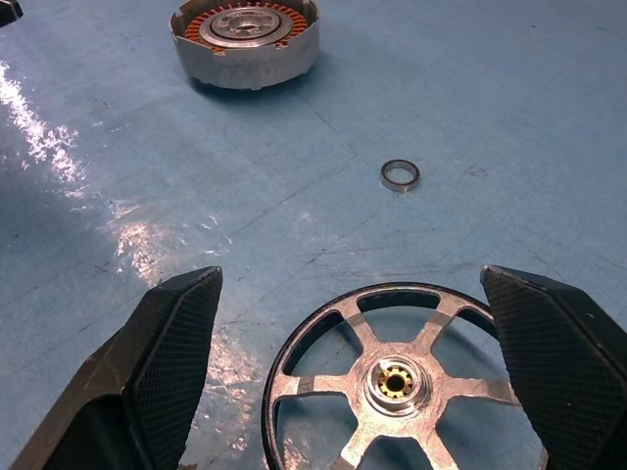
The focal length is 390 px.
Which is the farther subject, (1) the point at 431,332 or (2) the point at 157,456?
(1) the point at 431,332

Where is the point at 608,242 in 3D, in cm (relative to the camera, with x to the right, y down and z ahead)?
(14.4, 0.3, 18.3)

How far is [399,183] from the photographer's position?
20.4 cm

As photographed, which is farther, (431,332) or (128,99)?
(128,99)

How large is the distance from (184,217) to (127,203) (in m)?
0.033

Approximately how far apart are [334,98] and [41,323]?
0.202 m

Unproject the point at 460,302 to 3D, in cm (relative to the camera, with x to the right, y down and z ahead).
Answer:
(5.3, 2.3, 13.4)

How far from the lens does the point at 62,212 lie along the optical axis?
0.195m

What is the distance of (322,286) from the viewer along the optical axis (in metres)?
0.168

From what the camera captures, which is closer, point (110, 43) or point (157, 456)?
point (157, 456)

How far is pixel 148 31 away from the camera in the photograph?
0.308 metres

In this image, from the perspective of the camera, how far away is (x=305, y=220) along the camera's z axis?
190mm

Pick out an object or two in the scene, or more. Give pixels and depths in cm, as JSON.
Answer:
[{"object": "rotor", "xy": [398, 382], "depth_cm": 11.9}]

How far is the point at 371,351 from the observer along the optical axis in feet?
0.412

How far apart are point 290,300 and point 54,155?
0.548 feet

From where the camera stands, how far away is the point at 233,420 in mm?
136

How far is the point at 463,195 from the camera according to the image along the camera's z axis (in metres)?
0.199

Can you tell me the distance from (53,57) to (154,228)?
0.659ft
